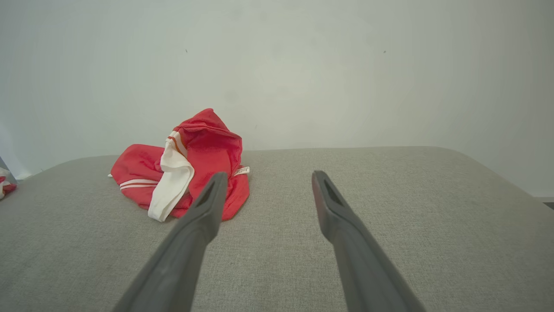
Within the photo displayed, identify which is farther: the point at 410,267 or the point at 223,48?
the point at 223,48

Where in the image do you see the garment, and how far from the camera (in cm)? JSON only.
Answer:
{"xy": [204, 152], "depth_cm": 32.2}

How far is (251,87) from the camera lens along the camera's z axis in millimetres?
634

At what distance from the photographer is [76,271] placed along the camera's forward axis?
222 millimetres

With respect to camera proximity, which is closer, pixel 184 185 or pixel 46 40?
pixel 184 185

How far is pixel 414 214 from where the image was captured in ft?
0.863

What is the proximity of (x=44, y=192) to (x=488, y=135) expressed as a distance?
3.648 ft

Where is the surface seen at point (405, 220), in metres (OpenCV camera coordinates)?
(0.159, 0.079, 0.254)

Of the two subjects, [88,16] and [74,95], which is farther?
[74,95]

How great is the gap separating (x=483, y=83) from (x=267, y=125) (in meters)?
0.617

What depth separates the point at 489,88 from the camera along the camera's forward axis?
553mm

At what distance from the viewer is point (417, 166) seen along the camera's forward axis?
1.228 ft

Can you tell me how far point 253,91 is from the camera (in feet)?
2.095

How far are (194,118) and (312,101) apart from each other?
16.22 inches

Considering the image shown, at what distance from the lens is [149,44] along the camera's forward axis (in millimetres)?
616

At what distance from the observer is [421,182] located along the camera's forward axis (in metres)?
0.326

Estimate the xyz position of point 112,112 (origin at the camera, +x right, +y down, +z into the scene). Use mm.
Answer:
(-570, -151, 726)

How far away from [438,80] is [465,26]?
0.140m
